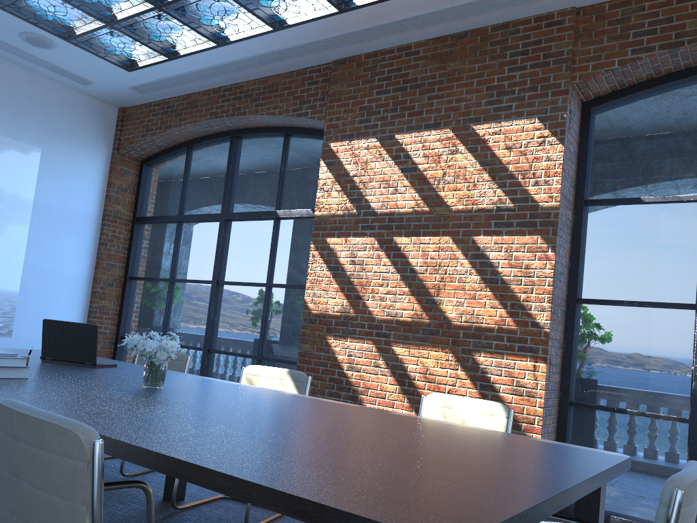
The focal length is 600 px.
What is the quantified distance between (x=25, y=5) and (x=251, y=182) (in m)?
2.85

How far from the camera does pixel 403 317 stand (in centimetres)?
531

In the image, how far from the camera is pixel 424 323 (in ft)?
17.0

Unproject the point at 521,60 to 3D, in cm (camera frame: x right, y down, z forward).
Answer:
(144, -187, 501)

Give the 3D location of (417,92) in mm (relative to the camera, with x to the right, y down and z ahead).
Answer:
(636, -1779, 5554)

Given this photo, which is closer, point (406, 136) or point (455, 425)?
point (455, 425)

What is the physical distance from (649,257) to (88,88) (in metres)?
6.85

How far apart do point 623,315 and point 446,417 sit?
2145 mm

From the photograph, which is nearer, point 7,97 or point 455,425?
point 455,425

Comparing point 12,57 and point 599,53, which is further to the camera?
point 12,57

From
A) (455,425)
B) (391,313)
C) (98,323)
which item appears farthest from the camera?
(98,323)

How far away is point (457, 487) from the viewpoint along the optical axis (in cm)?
162

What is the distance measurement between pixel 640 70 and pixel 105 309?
6876mm

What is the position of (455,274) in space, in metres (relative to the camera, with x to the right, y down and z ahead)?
(0.90, -0.09, 5.08)

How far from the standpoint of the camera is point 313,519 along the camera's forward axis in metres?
1.32

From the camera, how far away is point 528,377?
4618mm

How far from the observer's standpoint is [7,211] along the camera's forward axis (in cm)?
720

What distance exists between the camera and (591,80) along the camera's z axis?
4733 millimetres

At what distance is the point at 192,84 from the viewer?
7.25m

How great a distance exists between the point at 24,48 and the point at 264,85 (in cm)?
271

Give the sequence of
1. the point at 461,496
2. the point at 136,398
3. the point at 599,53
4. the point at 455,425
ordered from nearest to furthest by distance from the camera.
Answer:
the point at 461,496
the point at 136,398
the point at 455,425
the point at 599,53

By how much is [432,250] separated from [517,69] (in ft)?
5.43

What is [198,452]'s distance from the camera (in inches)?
67.0
